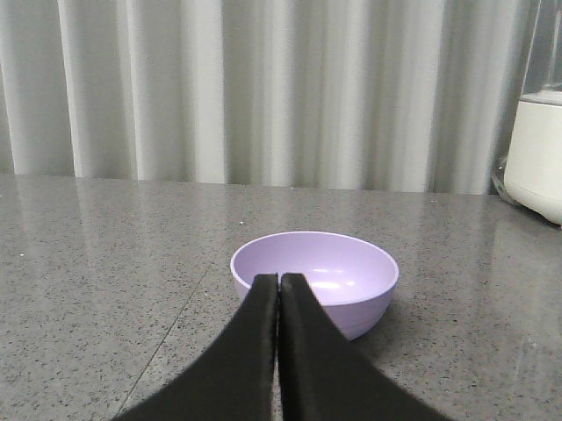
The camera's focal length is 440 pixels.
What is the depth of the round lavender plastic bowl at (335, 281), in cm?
36.8
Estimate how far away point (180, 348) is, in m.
0.332
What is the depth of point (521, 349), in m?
0.338
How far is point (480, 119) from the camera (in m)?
0.749
